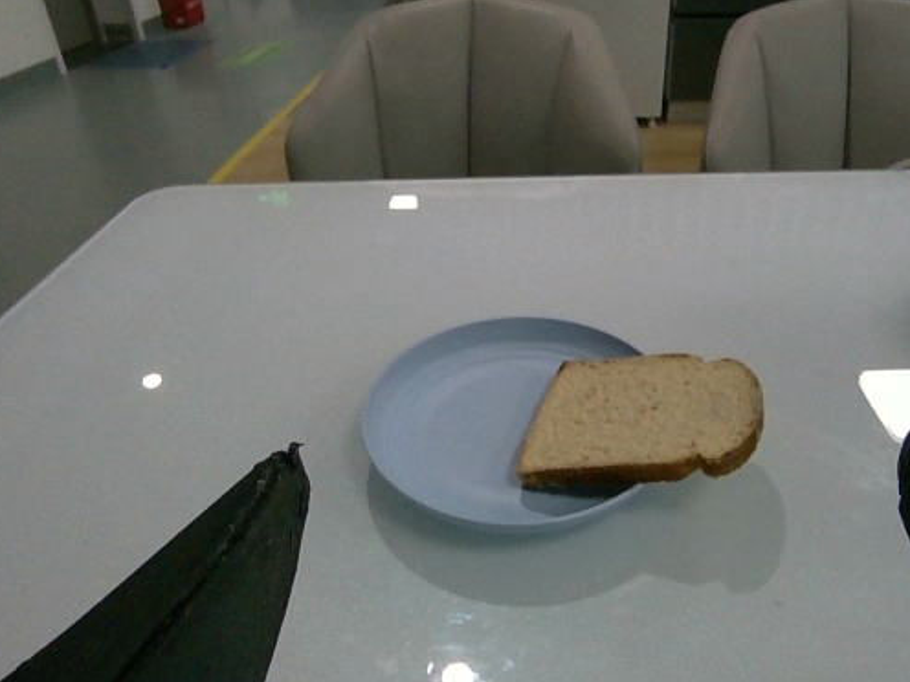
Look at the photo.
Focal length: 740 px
I need to move sideways to line up with the pale blue plate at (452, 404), and the move is 52 millimeters to the left.
Measured along the approach axis, the fingertips are short of the pale blue plate by 314 millimeters.
